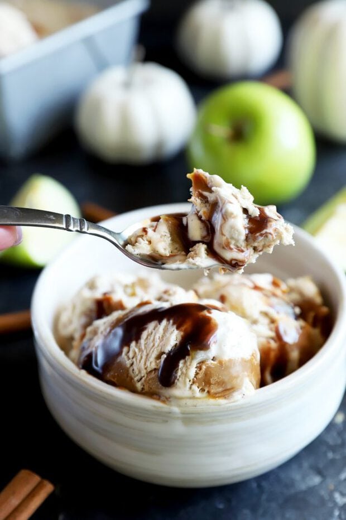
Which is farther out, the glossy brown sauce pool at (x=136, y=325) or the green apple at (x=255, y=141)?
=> The green apple.
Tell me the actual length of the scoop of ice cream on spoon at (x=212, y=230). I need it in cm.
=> Roughly 6.0 centimetres.
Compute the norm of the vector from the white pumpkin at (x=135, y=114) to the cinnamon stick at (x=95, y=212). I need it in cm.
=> Roughly 8.4 centimetres.
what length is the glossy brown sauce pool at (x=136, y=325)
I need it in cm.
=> Roughly 5.7 centimetres.
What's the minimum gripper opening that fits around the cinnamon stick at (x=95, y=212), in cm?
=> Roughly 1.0 centimetres.
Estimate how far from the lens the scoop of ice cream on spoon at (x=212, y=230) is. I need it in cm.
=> Roughly 40.9 centimetres.
